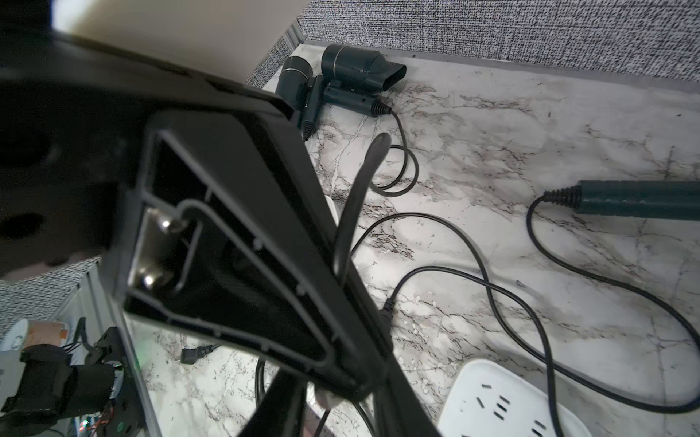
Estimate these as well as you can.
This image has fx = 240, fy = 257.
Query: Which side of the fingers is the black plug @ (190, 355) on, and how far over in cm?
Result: 22.5 cm left.
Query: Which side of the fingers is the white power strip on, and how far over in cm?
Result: 13.1 cm right.
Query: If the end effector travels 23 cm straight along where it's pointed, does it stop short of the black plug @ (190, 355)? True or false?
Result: False.
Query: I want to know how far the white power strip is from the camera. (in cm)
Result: 21.1 cm.
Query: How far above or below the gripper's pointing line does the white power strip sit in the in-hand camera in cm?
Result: 14.5 cm down.
